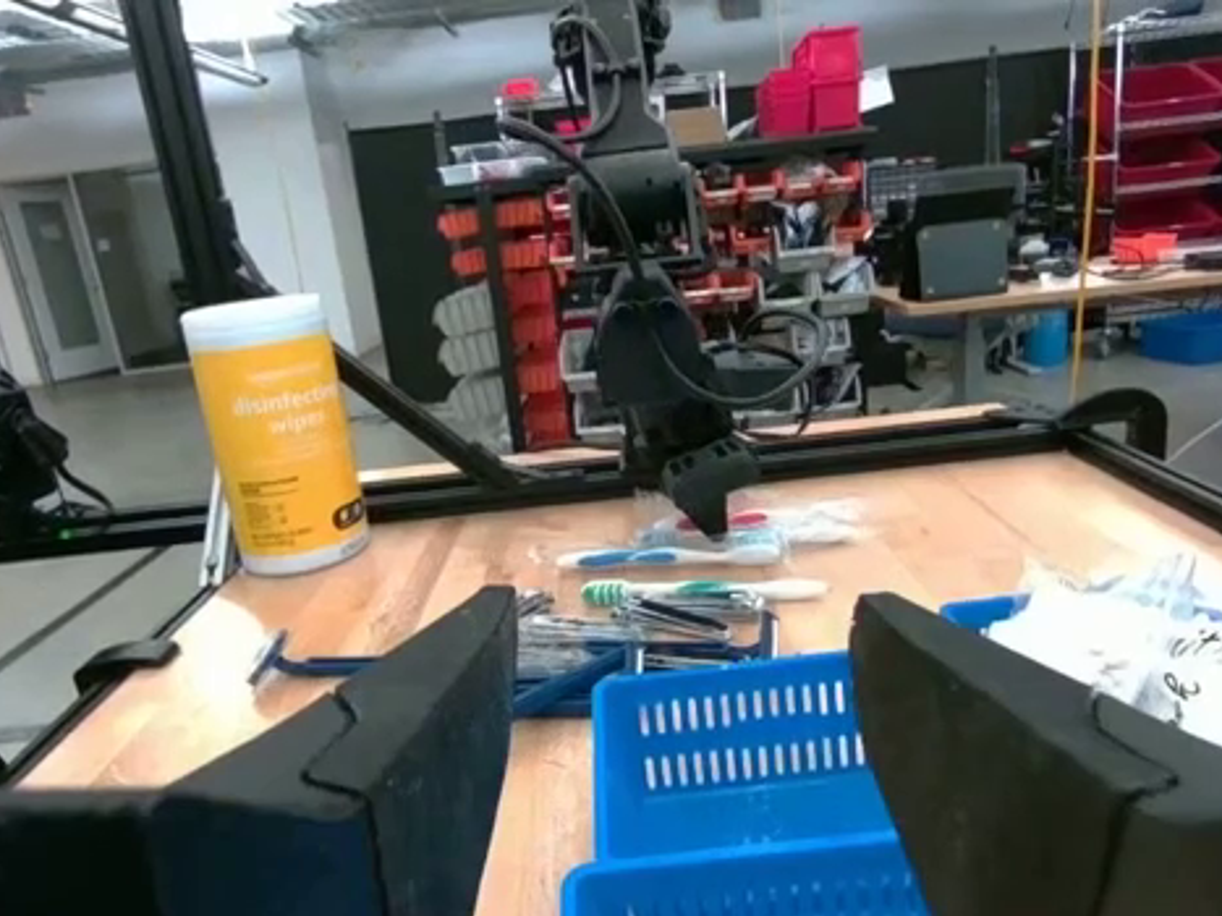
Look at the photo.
Operator: If you were moving the yellow-labelled roll instead, would you move it right or left, as the camera sees it, to put it dead centre?
Robot: right
Operator: Is a left pan the correct fix for the yellow-labelled roll being off-centre?
Robot: yes
